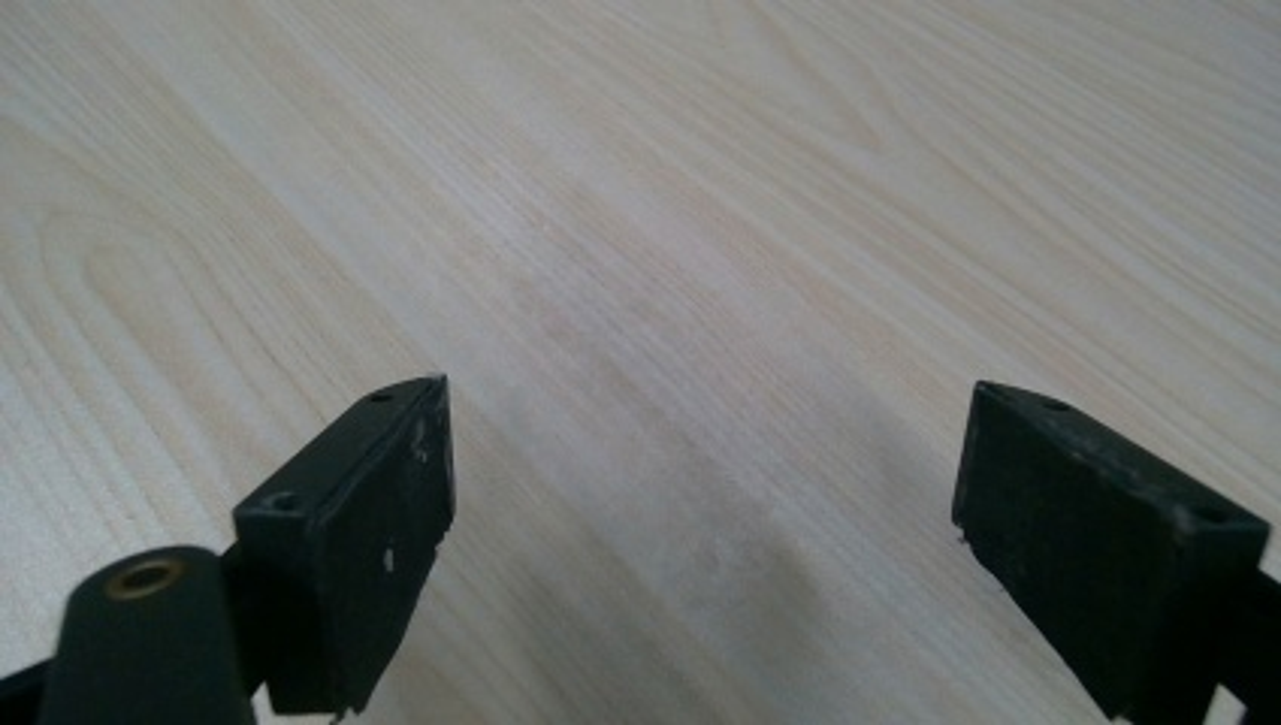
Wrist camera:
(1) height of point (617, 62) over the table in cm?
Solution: Around 0.0 cm.
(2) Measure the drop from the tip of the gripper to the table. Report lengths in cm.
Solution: Around 2.3 cm.
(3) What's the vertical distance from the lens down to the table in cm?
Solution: Around 12.5 cm.
